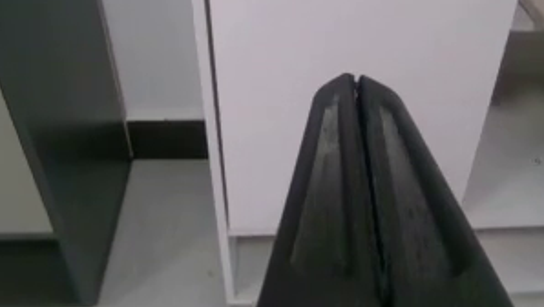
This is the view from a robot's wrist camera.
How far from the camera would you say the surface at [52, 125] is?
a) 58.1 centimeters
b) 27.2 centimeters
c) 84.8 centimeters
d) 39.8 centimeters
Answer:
a
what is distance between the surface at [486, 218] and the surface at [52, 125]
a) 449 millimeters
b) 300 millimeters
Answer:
a
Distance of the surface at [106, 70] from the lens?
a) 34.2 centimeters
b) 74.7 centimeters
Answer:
b
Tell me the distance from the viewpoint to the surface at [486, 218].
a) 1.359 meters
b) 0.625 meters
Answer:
b
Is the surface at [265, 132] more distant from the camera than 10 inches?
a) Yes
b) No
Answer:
a
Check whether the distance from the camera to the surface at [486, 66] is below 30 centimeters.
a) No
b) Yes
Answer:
a
